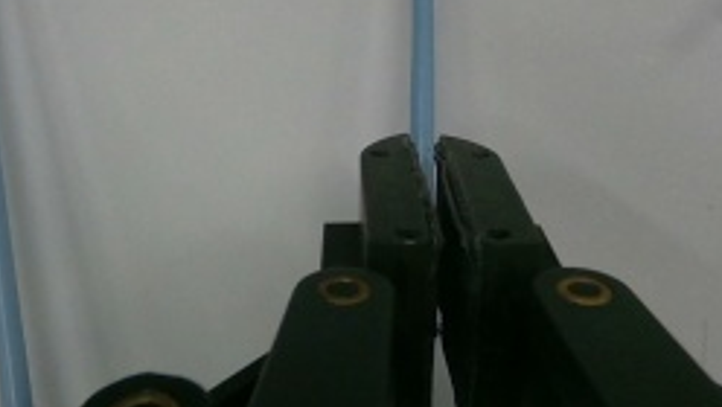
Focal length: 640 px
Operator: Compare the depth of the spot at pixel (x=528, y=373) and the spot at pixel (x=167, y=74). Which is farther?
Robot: The spot at pixel (x=167, y=74)
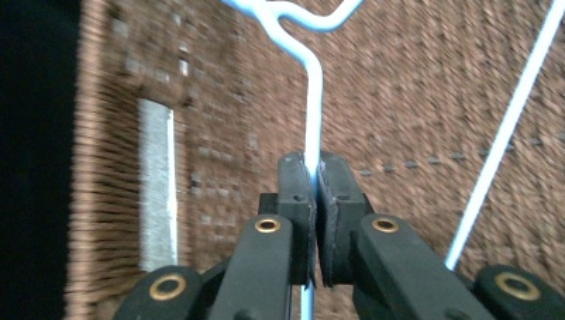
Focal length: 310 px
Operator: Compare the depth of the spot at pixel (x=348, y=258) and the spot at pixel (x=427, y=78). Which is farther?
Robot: The spot at pixel (x=427, y=78)
